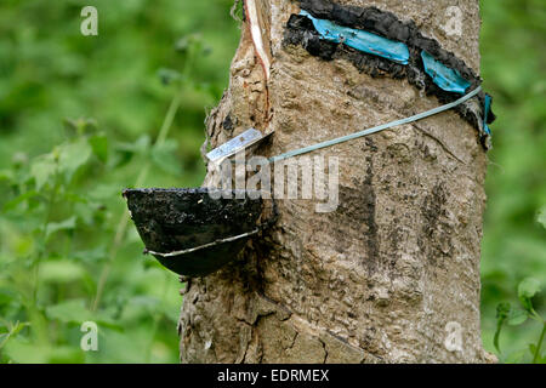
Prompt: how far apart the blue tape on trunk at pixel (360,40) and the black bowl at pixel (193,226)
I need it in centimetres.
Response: 25.8

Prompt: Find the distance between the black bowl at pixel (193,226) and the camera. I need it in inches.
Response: 37.2

